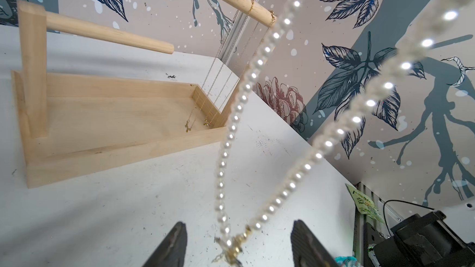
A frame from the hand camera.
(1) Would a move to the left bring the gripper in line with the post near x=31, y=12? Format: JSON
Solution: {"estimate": true}
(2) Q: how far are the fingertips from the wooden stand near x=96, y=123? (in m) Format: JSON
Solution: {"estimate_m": 0.294}
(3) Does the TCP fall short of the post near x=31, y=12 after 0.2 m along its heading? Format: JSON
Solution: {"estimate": false}
